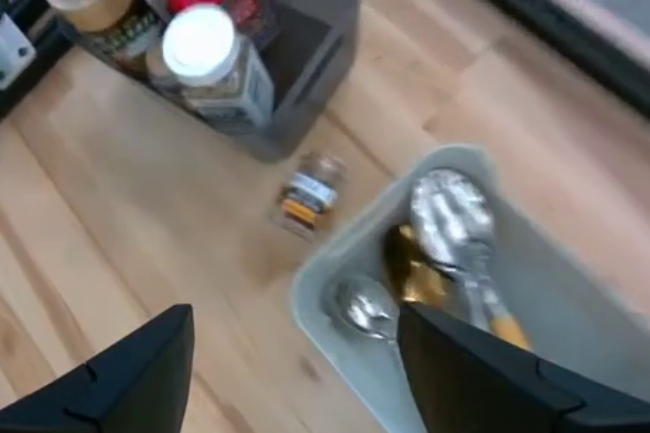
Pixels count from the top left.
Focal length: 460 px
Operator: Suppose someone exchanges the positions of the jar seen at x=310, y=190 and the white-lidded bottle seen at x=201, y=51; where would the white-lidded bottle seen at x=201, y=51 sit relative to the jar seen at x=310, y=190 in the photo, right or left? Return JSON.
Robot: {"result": "right"}
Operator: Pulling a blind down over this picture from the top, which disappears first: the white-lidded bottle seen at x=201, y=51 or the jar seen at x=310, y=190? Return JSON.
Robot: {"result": "the white-lidded bottle"}
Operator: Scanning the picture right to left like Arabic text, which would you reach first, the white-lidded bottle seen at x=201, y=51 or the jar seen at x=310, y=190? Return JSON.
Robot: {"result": "the jar"}
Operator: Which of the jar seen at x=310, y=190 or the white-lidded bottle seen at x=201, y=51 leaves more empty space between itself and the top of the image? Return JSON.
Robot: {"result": "the jar"}
